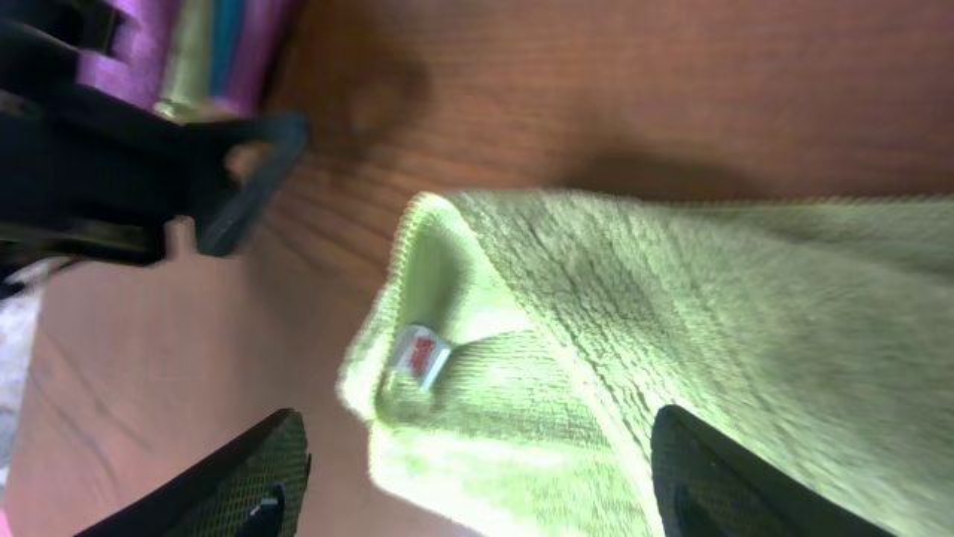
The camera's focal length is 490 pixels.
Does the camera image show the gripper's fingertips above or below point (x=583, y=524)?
above
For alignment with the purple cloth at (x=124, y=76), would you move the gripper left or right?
left
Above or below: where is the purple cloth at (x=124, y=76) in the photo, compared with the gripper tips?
above
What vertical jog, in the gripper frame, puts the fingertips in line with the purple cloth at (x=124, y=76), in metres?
0.055 up
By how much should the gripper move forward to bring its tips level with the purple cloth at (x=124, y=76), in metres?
0.241
